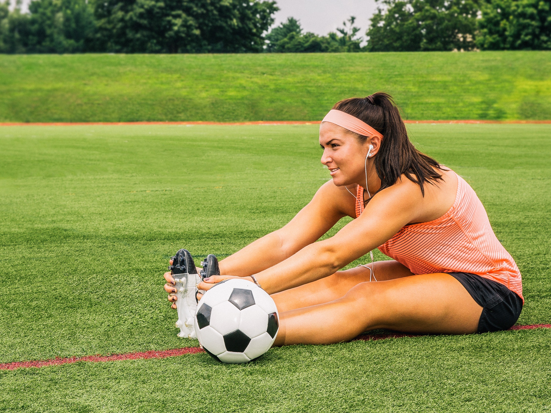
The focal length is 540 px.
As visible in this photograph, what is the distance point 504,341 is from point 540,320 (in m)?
0.48

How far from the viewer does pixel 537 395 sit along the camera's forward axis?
6.91ft

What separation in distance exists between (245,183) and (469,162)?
479 cm

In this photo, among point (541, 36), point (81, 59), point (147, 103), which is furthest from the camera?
point (541, 36)

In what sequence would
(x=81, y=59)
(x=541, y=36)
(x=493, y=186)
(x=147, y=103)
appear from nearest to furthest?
(x=493, y=186) → (x=147, y=103) → (x=81, y=59) → (x=541, y=36)

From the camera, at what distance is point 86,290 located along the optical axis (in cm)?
353

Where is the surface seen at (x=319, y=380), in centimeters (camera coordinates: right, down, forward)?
(18, 71, 222)

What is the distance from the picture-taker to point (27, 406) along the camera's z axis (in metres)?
2.02

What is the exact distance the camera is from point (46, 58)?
3324cm

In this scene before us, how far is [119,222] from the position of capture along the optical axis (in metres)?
5.54

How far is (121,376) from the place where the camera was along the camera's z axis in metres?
2.29

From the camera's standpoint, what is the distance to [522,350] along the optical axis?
2.53 m

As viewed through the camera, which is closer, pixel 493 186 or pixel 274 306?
pixel 274 306

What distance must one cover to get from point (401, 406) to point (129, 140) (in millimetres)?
13671

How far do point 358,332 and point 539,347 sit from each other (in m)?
0.86

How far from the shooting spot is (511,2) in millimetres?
47115

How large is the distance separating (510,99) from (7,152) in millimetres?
24861

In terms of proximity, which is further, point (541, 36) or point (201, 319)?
point (541, 36)

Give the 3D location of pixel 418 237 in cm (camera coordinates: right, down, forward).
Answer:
(71, 16, 269)

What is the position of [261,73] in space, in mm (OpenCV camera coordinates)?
(-812, -7888, 32339)

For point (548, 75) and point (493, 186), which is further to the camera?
point (548, 75)

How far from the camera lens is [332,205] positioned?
9.94 feet

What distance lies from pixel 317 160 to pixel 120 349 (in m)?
8.84
